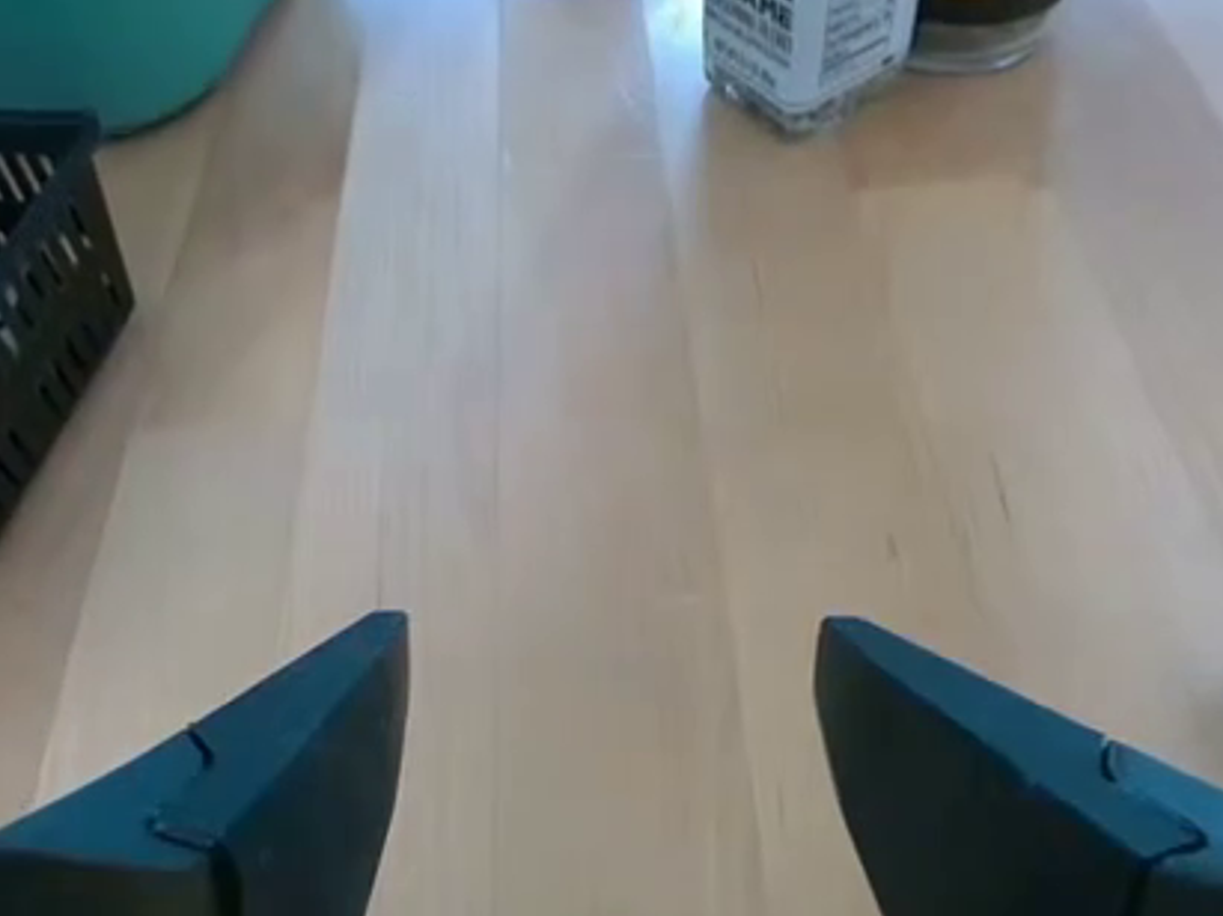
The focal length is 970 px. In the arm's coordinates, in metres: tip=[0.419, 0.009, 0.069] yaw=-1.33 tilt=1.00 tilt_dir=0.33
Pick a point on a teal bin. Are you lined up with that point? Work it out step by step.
Teal bin: at (25, 28)
Spot straight below the gripper: (640, 849)
Offset right in the picture ~ -0.153 m
Offset up in the picture ~ 0.215 m
Picture right, in the arm's axes = (cos(yaw), sin(yaw)) = (cos(-1.33), sin(-1.33)) = (0.238, -0.971)
Picture up, in the arm's axes = (-sin(yaw), cos(yaw)) = (0.971, 0.238)
Move = offset right * picture right + offset up * picture up = -0.153 * (0.238, -0.971) + 0.215 * (0.971, 0.238) = (0.172, 0.200) m
New position = tip + move = (0.419, 0.009) + (0.172, 0.200) = (0.591, 0.209) m
Length of the move = sqrt(0.172**2 + 0.200**2) = 0.264 m
Lined up (within 0.02 m)? 0.264 >= 0.02, so no
